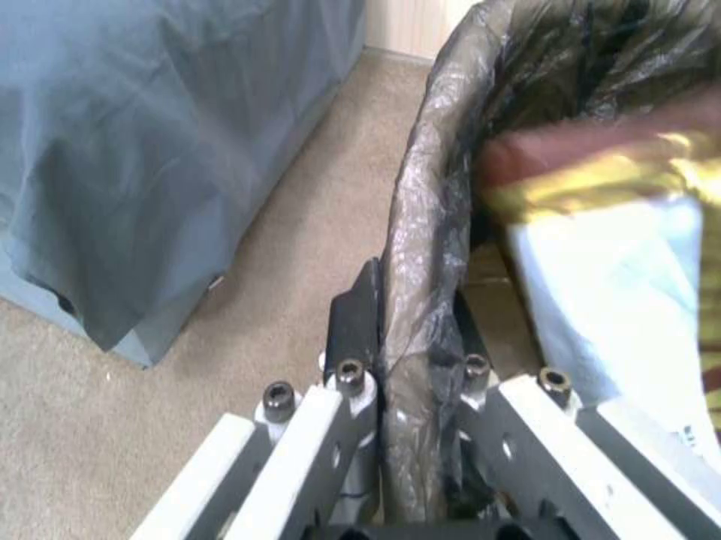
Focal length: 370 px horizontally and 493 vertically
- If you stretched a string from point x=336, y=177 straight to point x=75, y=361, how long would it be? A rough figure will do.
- approx. 443 millimeters
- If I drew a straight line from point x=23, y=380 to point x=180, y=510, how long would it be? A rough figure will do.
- approx. 529 millimeters
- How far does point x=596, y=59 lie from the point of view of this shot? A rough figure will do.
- approx. 146 millimeters
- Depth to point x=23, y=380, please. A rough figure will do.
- approx. 438 millimeters
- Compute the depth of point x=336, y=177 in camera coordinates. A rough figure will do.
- approx. 677 millimeters
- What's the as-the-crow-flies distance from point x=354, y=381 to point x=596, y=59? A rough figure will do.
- approx. 139 millimeters
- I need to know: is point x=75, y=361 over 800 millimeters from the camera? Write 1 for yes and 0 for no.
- 0
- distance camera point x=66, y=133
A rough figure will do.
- approx. 252 millimeters
